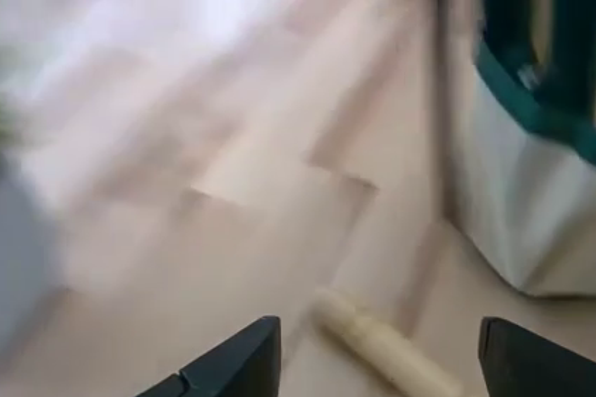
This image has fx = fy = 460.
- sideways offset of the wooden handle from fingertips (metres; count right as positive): +0.024
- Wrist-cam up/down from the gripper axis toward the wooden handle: down
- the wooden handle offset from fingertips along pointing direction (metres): 0.052
